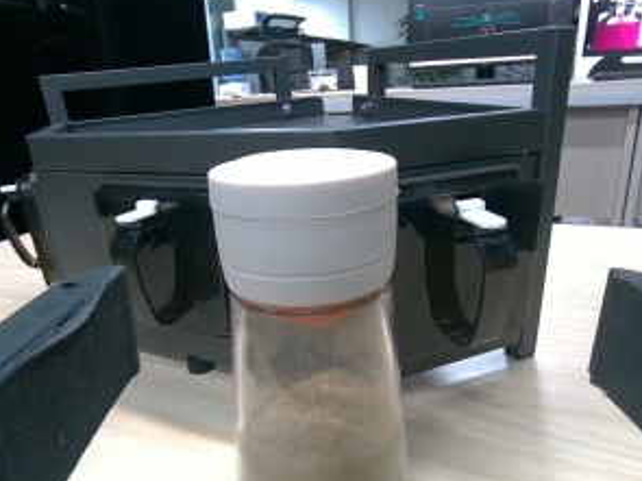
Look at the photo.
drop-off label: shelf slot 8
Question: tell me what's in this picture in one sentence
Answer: a clear jar of brownish powder with a pale lid stands on a light wood-look table between two dark gripper jaws, in front of a black rack with handled compartments.

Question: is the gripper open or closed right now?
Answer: the gripper is open.

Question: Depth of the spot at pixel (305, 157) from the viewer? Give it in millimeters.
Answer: About 144mm

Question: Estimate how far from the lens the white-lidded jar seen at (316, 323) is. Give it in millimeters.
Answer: About 128mm

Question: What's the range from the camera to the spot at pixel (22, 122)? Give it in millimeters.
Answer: About 1540mm

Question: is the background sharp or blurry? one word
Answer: blurry

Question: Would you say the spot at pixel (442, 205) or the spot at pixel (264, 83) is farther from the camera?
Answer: The spot at pixel (264, 83)

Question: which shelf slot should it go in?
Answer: shelf slot 8

